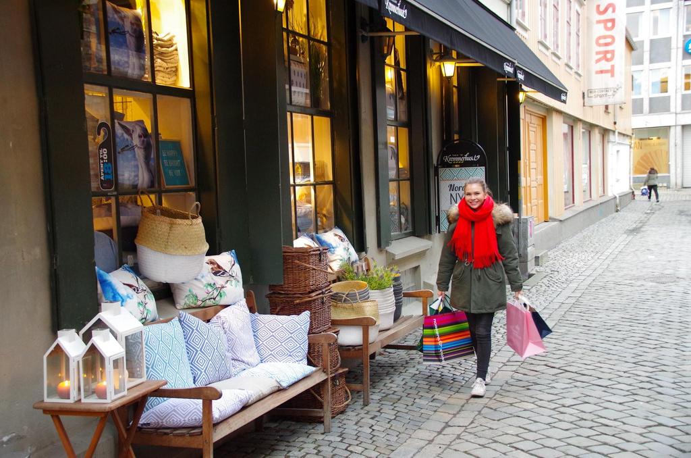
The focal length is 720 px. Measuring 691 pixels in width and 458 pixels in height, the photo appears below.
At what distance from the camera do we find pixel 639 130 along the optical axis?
45.1m

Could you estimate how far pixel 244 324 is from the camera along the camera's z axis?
478cm

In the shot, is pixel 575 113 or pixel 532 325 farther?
pixel 575 113

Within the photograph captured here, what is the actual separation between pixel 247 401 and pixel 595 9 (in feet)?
72.5

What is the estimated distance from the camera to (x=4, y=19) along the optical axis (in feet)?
11.0

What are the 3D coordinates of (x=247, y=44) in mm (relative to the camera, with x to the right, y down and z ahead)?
(-716, -1355, 5320)

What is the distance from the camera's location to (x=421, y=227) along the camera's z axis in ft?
30.2

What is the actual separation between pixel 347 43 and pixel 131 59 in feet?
9.86

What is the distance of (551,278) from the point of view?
39.1ft

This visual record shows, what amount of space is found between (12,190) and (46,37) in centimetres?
78

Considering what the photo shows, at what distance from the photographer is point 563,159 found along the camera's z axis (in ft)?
66.4

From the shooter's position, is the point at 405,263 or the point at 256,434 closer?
the point at 256,434

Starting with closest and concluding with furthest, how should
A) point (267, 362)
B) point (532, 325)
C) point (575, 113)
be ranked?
1. point (267, 362)
2. point (532, 325)
3. point (575, 113)

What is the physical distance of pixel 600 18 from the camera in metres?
22.7

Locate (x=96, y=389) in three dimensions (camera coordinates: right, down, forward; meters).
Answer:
(-1.12, 0.72, 3.25)

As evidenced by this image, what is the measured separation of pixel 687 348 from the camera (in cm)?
696

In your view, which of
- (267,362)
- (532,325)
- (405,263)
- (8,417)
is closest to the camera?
(8,417)

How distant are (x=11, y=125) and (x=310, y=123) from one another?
12.1 ft

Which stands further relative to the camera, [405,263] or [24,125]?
[405,263]

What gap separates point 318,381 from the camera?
4770 millimetres

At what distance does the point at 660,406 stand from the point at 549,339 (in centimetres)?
238

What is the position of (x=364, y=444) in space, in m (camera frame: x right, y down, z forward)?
(0.12, 1.40, 4.70)

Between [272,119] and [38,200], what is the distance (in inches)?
82.6
